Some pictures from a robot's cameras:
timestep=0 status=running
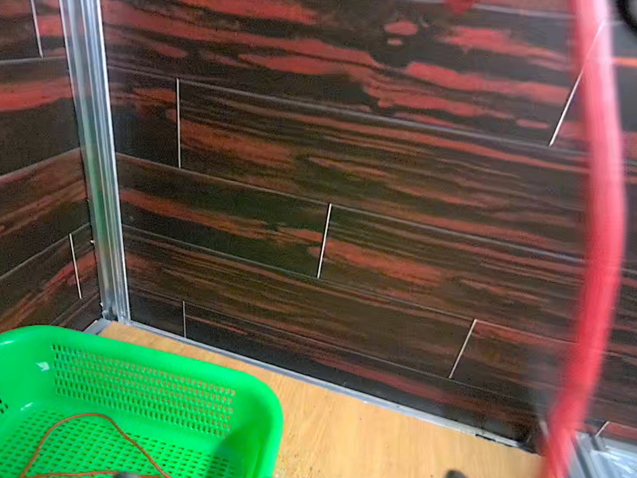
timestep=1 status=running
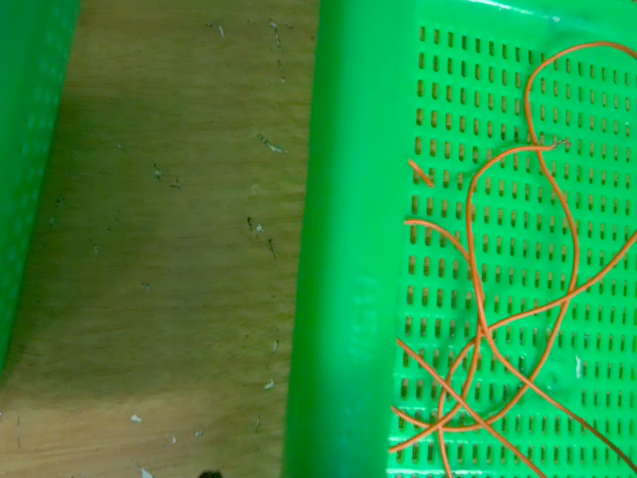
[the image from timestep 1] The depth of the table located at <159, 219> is 145 mm.
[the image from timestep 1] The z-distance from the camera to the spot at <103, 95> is 144 mm.
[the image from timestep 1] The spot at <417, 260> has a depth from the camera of 163 mm.
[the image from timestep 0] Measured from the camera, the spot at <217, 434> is 467 mm away.
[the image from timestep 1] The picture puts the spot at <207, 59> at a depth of 156 mm.
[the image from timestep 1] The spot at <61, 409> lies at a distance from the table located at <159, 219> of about 73 mm.
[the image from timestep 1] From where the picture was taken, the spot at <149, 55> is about 150 mm away.
